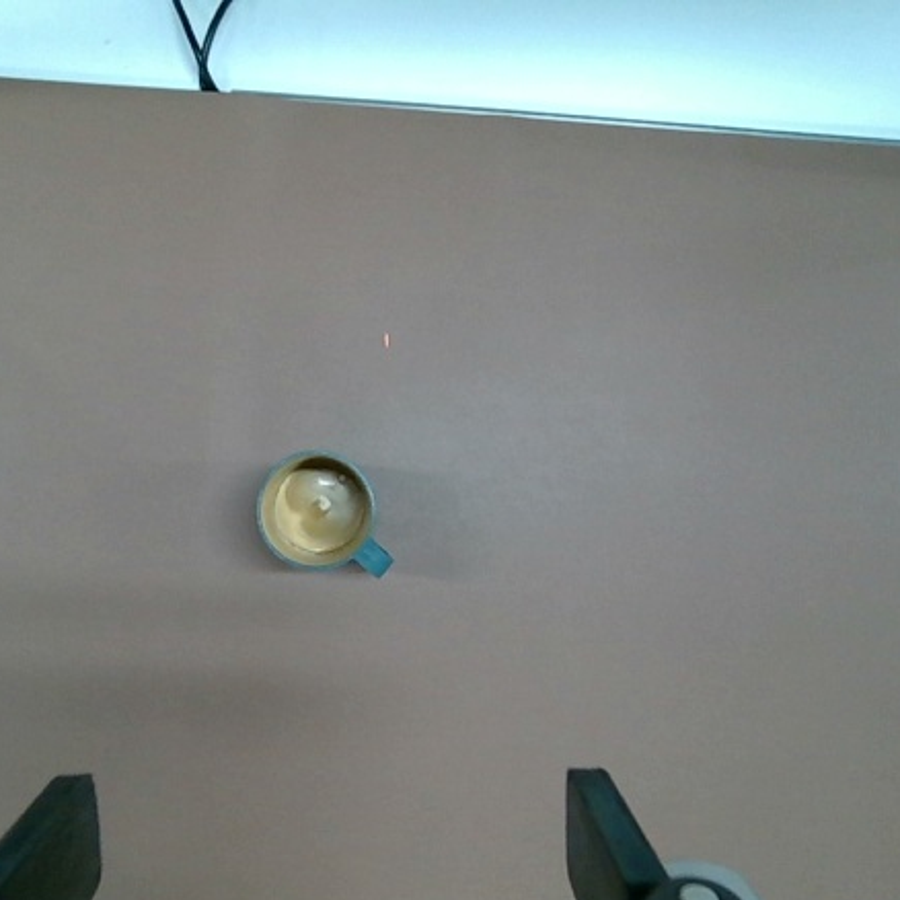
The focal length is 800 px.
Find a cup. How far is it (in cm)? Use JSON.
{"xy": [313, 502], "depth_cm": 63.6}
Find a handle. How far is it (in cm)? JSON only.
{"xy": [372, 555], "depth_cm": 62.1}
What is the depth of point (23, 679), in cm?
62.8
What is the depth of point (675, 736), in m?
0.645
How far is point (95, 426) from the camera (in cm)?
63.2
